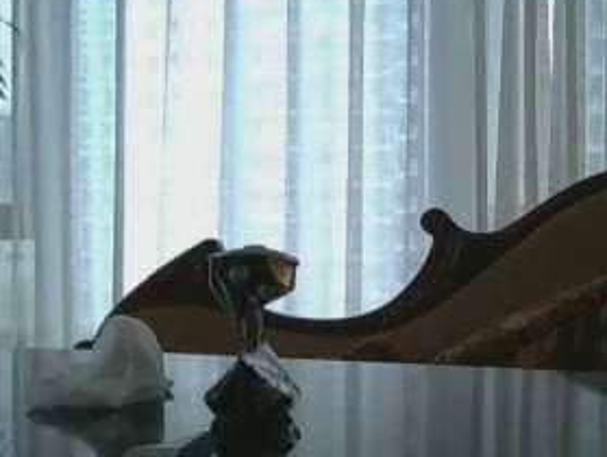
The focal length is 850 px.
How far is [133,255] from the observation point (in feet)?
8.973

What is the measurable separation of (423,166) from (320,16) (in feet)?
1.817

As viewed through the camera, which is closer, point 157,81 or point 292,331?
point 292,331

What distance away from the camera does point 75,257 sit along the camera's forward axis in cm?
279.2

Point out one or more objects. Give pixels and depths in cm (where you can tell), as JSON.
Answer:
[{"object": "can", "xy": [251, 344]}, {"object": "ball", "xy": [101, 368], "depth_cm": 52.8}]

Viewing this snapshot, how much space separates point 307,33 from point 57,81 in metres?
0.840

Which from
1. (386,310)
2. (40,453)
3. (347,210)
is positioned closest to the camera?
(40,453)

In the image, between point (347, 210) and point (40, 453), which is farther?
point (347, 210)

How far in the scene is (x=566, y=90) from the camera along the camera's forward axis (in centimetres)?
240.4

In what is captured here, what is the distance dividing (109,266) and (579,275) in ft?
5.108

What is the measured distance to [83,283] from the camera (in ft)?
9.125

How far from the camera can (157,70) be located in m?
2.730

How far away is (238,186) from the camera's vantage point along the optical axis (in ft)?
8.696

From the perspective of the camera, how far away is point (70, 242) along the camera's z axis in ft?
9.180

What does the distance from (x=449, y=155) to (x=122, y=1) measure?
1.145 meters

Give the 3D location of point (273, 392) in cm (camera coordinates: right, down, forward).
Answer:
(-1.6, 9.2, 48.0)

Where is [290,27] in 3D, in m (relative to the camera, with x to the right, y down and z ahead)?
(-0.034, -0.610, 2.618)

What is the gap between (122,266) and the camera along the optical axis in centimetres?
273.9
